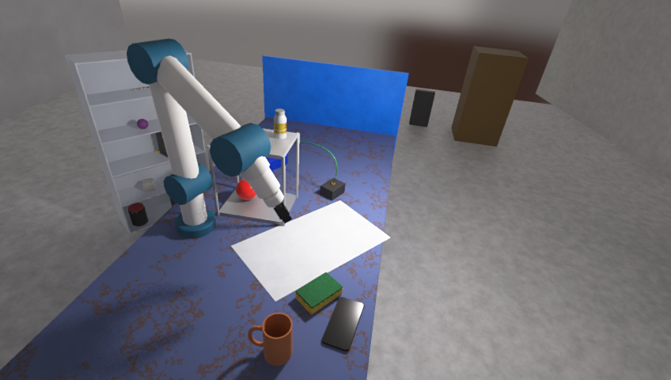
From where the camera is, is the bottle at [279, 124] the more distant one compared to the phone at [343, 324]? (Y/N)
Y
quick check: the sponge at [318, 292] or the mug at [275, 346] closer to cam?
the mug
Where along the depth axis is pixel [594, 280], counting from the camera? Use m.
2.00 m
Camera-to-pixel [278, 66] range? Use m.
1.91 m
